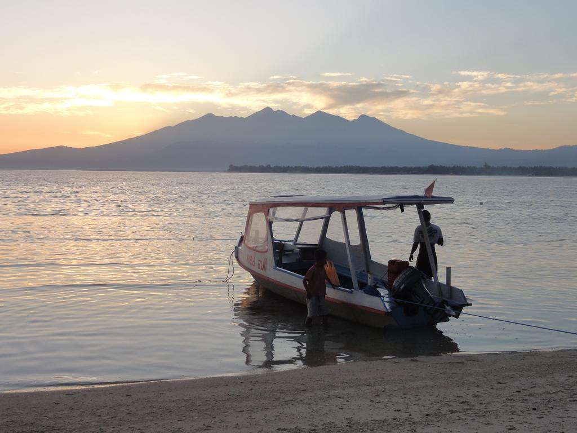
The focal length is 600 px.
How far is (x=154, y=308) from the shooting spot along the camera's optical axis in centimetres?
1246

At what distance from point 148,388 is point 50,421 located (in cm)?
145

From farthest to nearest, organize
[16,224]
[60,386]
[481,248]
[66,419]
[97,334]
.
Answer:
[16,224]
[481,248]
[97,334]
[60,386]
[66,419]

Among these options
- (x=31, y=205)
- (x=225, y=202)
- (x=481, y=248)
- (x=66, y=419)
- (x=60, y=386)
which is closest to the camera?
(x=66, y=419)

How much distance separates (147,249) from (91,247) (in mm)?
2196

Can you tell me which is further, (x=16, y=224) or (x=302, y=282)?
(x=16, y=224)

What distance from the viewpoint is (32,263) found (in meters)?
18.1

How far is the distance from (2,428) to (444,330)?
303 inches

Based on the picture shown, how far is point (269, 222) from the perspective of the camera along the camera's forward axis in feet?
45.5

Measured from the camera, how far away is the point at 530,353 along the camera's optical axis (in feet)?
29.7

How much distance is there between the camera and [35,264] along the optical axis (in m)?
18.0

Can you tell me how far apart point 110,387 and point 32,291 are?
758 cm

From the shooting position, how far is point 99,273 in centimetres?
1659

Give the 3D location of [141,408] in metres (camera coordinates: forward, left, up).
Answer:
(6.30, 1.54, -2.02)

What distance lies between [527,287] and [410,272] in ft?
20.0

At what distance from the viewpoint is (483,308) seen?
12750mm

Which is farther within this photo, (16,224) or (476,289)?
(16,224)

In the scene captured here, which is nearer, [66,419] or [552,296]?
[66,419]

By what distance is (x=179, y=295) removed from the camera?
13930mm

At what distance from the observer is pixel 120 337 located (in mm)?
10125

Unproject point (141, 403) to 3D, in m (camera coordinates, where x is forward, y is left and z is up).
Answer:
(6.50, 1.59, -2.03)

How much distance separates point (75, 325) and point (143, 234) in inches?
706

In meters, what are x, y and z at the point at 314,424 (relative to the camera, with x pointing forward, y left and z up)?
(5.64, -0.25, -1.95)
